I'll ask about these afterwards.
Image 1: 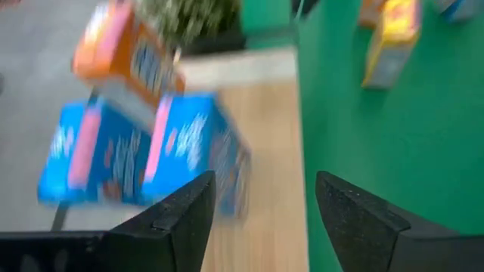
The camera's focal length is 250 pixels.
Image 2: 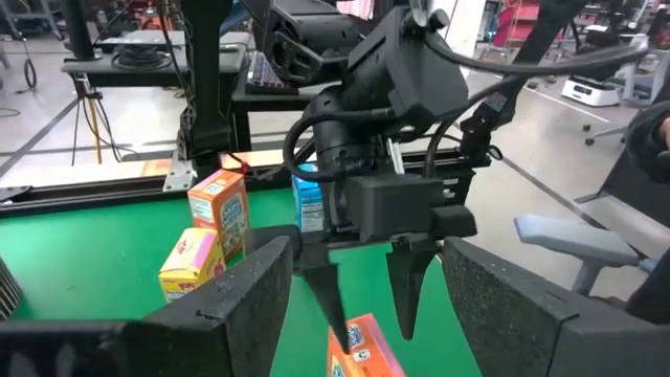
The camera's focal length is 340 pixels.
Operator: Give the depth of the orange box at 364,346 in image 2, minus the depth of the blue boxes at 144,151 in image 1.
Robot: 5.1 centimetres.
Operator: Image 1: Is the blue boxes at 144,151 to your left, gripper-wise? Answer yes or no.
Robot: Yes.
